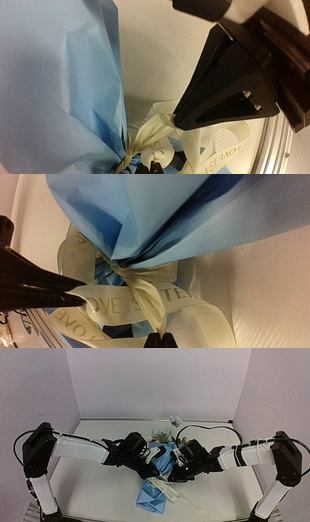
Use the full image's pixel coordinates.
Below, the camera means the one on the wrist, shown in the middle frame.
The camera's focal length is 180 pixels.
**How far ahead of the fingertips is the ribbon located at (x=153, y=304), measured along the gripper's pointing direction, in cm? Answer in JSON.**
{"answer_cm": 1.3}

